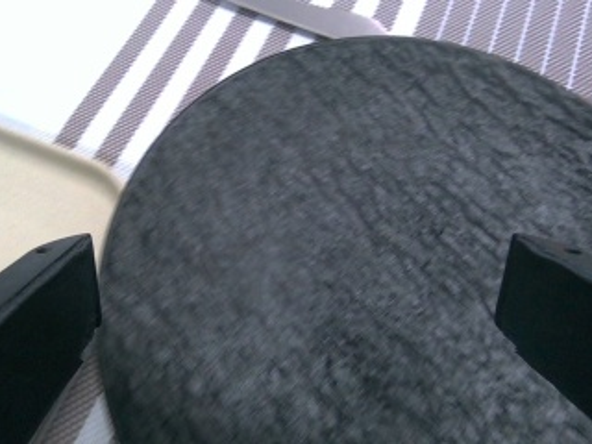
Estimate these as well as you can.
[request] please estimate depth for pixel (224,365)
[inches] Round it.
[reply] Its depth is about 5 in.
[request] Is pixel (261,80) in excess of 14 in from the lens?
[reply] no
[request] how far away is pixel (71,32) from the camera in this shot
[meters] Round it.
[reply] Estimated at 0.20 m.
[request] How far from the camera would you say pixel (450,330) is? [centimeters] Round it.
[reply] Depth: 15 cm.
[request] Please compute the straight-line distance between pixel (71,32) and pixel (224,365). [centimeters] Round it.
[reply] That's roughly 19 cm.
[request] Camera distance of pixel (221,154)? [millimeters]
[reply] Approximately 159 mm.
